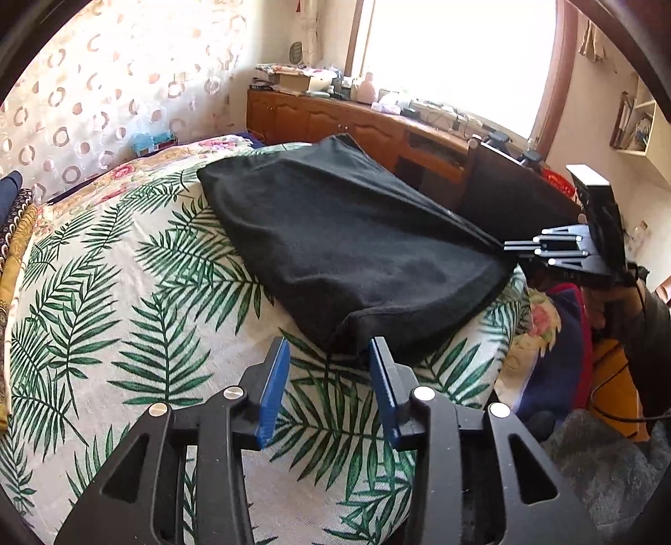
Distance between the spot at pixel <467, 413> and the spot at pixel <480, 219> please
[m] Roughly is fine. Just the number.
0.94
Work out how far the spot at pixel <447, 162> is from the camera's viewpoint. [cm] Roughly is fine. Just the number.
106
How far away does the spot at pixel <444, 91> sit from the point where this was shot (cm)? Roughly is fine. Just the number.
119
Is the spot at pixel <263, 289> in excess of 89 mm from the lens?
yes
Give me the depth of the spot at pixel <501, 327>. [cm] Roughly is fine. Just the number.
21
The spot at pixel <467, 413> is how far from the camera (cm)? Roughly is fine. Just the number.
7
